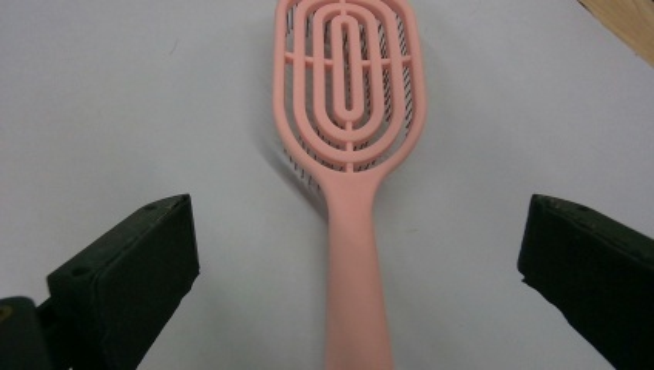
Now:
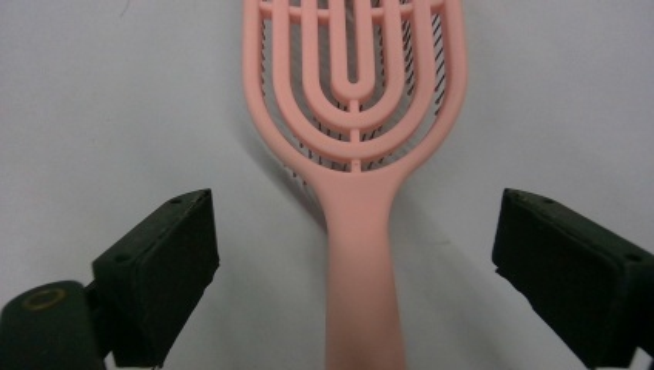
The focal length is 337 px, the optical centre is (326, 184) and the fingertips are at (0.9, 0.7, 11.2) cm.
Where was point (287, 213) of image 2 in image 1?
[296, 206]
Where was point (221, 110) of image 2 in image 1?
[246, 127]
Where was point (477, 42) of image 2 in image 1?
[437, 87]
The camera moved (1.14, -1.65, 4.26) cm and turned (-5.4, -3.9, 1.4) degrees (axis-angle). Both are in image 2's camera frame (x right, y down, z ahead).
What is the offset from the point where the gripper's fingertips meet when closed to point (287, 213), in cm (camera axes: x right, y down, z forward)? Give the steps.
In image 1: (296, 206)
Lens distortion: small
With the camera's turn undone = (296, 206) rotated by (5.4, 3.9, -1.4) degrees = (319, 175)
Parallax in y = 175 - 213 = -38 px
Pixels from centre = 175 - 184 = -9 px
Depth = (focal length · move down - pixels from centre · move ahead) / parallax = (337 · (-1.65) - (-9) · 4.26) / (-38) = (-556.05 - (-38.34)) / (-38) = -517.71 / (-38) = 13.6 cm
Right of the camera = (x - centre x) · depth / focal length = (287 - 326) · 13.6 / 337 = -1.6 cm
Down from the camera = (y - centre y) · depth / focal length = (213 - 184) · 13.6 / 337 = 1.2 cm
Offset = (right, down, depth) - fingertips = (-1.6, 1.2, 13.6) - (0.9, 0.7, 11.2) = (-2.5, 0.5, 2.4) cm
Between the fingers? no
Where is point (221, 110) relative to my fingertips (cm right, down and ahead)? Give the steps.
In image 1: (246, 127)
Lens distortion: small
With the camera's turn undone = (246, 127) rotated by (5.4, 3.9, -1.4) degrees = (267, 96)
Parallax in x = 267 - 221 = 46 px
Pixels from centre = 267 - 326 = -59 px
Depth = (focal length · move right - pixels from centre · move ahead) / parallax = (337 · 1.14 - (-59) · 4.26) / 46 = (384.18 - (-251.34)) / 46 = 635.52 / 46 = 13.8 cm
Right of the camera = (x - centre x) · depth / focal length = (221 - 326) · 13.8 / 337 = -4.3 cm
Down from the camera = (y - centre y) · depth / focal length = (110 - 184) · 13.8 / 337 = -3.0 cm
Offset = (right, down, depth) - fingertips = (-4.3, -3.0, 13.8) - (0.9, 0.7, 11.2) = (-5.2, -3.7, 2.6) cm
Between the fingers? no
